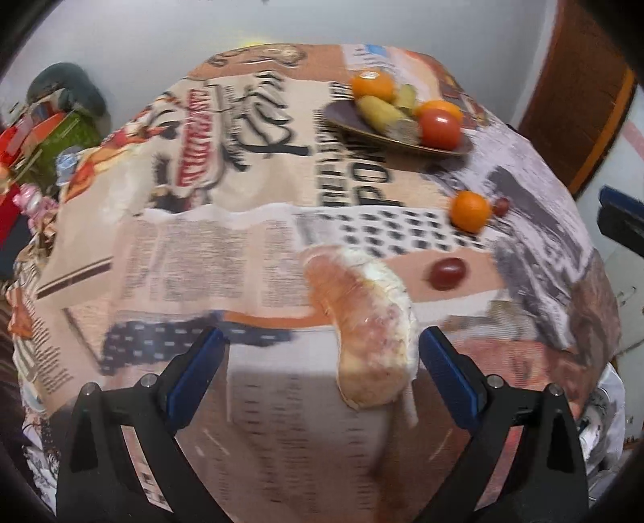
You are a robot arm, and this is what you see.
Input: Tell me if the large peeled fruit segment @ column 365, row 300 would slide into a 0.1 meters opening without touching the sides. Answer yes or no.
Output: Yes
Input: What's the range from the camera to the large peeled fruit segment @ column 365, row 300? Give it in meters.
Output: 0.129
